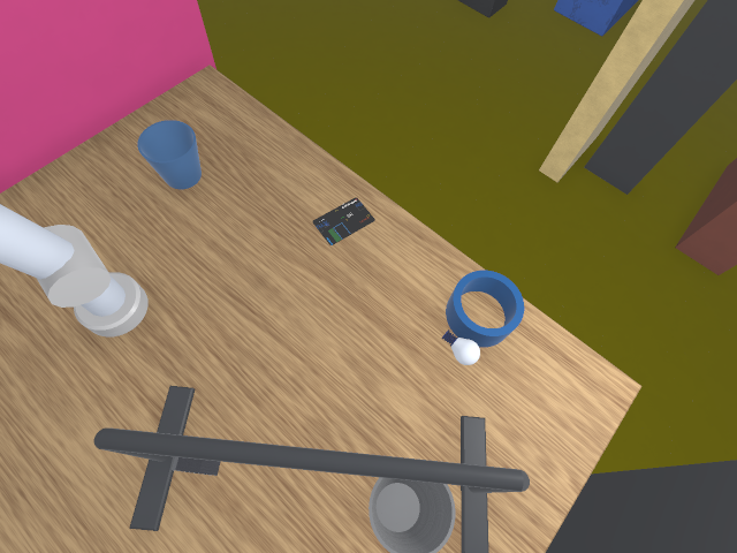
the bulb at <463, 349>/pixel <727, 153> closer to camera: bulb at <463, 349>
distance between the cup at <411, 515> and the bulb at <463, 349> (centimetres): 20.9
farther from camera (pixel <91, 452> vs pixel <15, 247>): pixel <91, 452>
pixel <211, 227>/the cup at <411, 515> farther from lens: pixel <211, 227>
